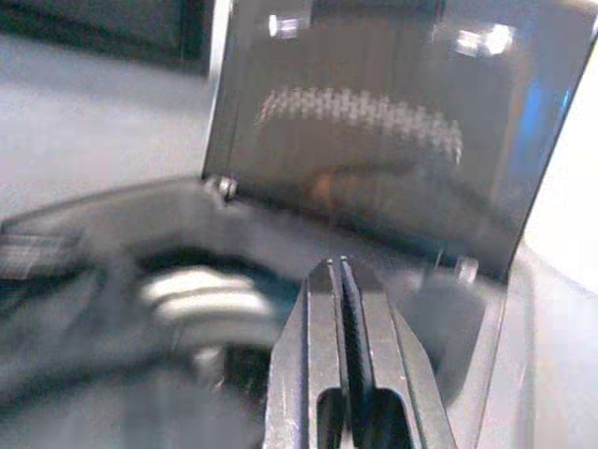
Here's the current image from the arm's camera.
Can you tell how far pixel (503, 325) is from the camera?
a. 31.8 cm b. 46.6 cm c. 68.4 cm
a.
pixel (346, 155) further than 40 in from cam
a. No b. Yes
a.
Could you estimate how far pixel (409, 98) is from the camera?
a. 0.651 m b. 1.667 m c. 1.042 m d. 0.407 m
d.
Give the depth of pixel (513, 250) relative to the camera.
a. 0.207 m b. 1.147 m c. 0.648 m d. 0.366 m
d.
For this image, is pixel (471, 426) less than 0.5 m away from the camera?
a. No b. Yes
b.
